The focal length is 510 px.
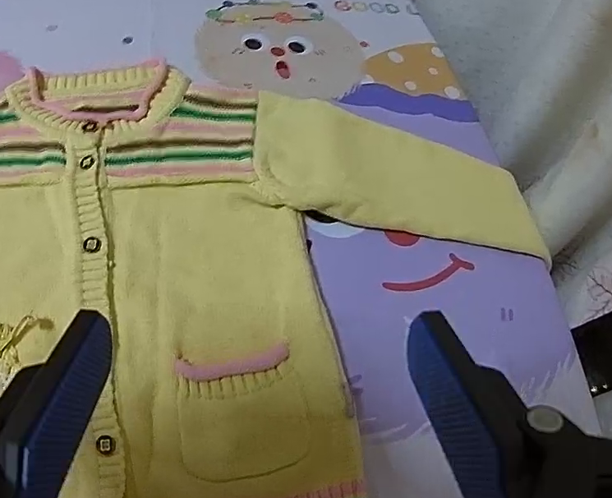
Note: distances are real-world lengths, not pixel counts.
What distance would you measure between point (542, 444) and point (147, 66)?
1.489 feet

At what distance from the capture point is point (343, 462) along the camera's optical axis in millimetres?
304

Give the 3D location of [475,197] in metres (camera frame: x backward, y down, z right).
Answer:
(-0.436, -0.043, 0.153)

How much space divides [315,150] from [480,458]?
350 mm

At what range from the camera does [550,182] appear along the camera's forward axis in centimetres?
41.9

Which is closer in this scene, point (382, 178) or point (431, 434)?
point (431, 434)

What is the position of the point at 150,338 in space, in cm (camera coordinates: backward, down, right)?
(-32.1, 6.2, -10.2)

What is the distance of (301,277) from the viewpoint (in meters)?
0.362

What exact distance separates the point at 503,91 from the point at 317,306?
0.416 metres

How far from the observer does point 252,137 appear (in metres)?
0.409

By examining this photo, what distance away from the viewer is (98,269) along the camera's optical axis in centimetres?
33.2

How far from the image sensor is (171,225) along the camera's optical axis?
36.5 centimetres

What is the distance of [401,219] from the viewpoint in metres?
0.404

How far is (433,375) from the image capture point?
11.2 centimetres

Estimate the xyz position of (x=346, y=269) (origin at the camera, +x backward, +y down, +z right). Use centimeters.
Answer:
(-38.5, 1.6, 3.1)

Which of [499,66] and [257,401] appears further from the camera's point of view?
[499,66]

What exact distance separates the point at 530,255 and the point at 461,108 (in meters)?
0.173

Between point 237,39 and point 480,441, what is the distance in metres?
0.481

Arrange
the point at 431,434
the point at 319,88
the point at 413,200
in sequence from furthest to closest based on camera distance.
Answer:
the point at 319,88 > the point at 413,200 > the point at 431,434

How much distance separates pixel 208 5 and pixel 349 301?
14.22 inches

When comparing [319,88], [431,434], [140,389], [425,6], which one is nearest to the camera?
[140,389]

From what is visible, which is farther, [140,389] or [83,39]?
[83,39]

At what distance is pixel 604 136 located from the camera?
0.351 m
